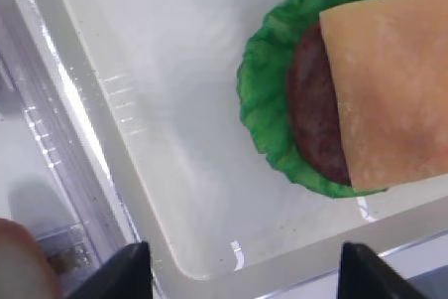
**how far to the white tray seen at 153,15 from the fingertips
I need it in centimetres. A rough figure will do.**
17cm, roughly.

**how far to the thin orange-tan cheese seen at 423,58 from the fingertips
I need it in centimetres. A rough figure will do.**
14cm, roughly.

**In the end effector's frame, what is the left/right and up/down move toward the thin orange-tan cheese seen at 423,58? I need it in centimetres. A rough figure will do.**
It's 8cm right and 3cm up in the gripper's frame.

